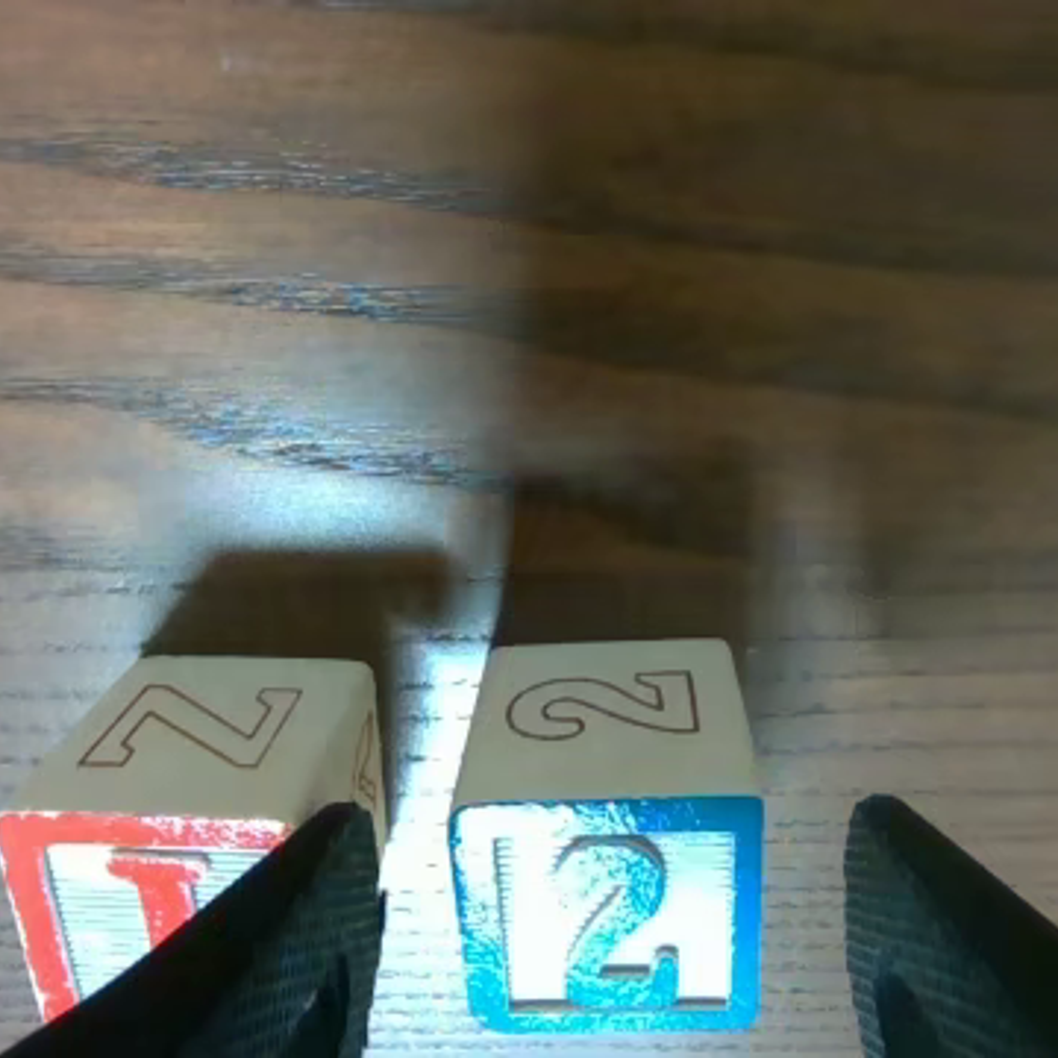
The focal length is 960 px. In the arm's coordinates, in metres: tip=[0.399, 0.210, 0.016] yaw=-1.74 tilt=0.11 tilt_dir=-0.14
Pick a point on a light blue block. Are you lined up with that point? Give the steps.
Light blue block: pixel (612, 900)
Spot straight below the gripper: (597, 875)
Gap right in the picture ≈ 0.001 m
Gap up in the picture ≈ 0.000 m
Picture right, in the arm's axes = (cos(yaw), sin(yaw)) = (cos(-1.74), sin(-1.74)) = (-0.168, -0.986)
Picture up, in the arm's axes = (-sin(yaw), cos(yaw)) = (0.986, -0.168)
Move = gap right × picture right + gap up × picture up = 0.001 × (-0.168, -0.986) + 0.000 × (0.986, -0.168) = (0.000, -0.001) m
Target = tip + move = (0.399, 0.210) + (0.000, -0.001) = (0.399, 0.209) m
Distance to move = √(0.000² + (-0.001)²) = 0.001 m
Lined up (within 0.02 m)? 0.001 < 0.02, so yes
